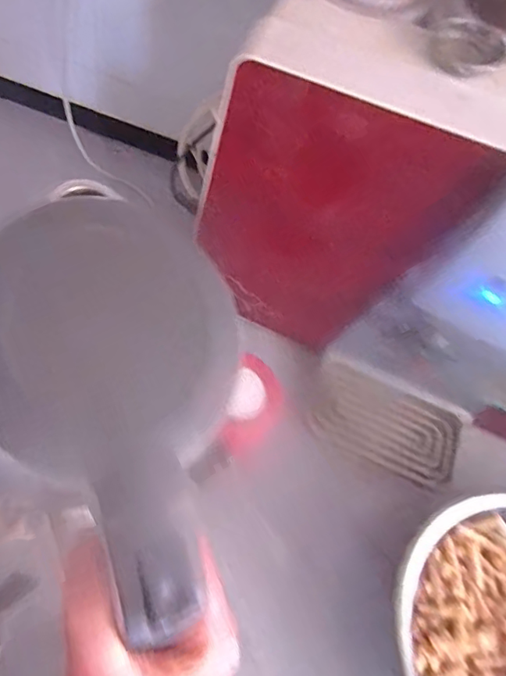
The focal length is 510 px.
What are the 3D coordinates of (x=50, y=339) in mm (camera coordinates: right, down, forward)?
(-91, -2, 212)

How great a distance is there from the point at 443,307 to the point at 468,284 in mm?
36

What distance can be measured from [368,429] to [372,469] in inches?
1.76

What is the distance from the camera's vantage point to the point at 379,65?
0.363m

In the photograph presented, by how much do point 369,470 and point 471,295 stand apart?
1.037 ft

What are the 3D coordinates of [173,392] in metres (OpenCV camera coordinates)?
(-0.039, 0.020, 0.228)

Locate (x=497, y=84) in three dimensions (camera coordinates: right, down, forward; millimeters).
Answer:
(158, -180, 366)

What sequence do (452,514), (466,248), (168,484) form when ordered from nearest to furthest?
1. (168,484)
2. (466,248)
3. (452,514)

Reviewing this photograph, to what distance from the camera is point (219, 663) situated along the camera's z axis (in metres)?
0.240

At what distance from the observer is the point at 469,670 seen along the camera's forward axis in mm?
590

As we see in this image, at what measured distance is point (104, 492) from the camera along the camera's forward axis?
19.9 cm

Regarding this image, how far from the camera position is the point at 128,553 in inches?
7.89

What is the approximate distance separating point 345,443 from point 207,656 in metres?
0.459

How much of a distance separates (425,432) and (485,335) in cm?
27.7

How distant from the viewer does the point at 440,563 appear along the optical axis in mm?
608

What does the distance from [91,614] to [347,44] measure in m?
0.380

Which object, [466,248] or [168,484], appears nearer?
[168,484]

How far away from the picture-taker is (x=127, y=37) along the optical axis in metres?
0.609

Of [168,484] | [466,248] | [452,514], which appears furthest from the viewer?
[452,514]

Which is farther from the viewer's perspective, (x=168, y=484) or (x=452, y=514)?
(x=452, y=514)

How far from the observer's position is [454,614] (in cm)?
59.4

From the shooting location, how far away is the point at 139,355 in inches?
8.97
